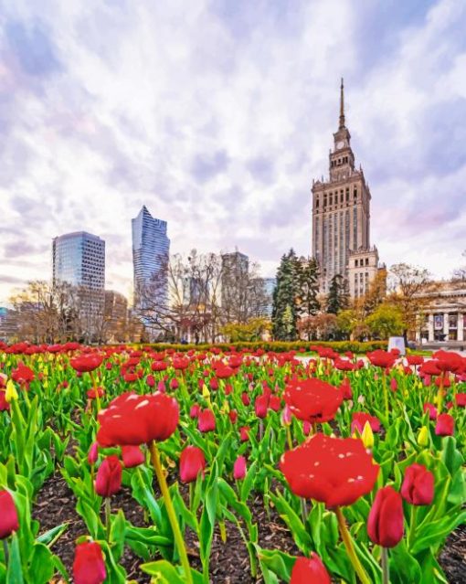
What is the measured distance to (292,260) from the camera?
37438 mm

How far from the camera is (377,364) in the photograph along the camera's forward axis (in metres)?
2.84

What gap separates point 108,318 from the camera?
32938mm

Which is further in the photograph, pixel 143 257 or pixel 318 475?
pixel 143 257

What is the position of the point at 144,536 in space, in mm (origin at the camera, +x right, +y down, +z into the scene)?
(-314, 872, 1312)

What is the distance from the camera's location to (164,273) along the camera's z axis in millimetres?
27219

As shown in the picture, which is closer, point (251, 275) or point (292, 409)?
point (292, 409)

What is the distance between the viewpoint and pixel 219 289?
29297 millimetres

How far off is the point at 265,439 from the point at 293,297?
33210 millimetres

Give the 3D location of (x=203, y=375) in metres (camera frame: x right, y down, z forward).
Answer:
(-0.40, 1.12, 4.96)

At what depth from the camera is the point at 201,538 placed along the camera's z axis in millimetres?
1307

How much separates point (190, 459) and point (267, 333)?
115 ft

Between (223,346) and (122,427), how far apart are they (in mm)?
18664

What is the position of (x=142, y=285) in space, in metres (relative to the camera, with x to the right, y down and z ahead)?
(-6.53, -0.46, 26.73)

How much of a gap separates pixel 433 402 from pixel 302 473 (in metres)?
3.02

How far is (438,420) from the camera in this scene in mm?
1924

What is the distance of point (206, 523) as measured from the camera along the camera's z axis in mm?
1332

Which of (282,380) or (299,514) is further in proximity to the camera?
(282,380)

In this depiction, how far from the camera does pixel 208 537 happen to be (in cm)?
132

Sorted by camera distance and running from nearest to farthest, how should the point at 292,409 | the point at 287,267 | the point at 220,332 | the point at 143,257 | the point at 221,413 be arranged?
the point at 292,409
the point at 221,413
the point at 220,332
the point at 287,267
the point at 143,257

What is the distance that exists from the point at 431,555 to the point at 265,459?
1.17 m

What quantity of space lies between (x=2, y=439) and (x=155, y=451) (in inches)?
87.2

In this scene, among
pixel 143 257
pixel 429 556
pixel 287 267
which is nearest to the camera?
pixel 429 556
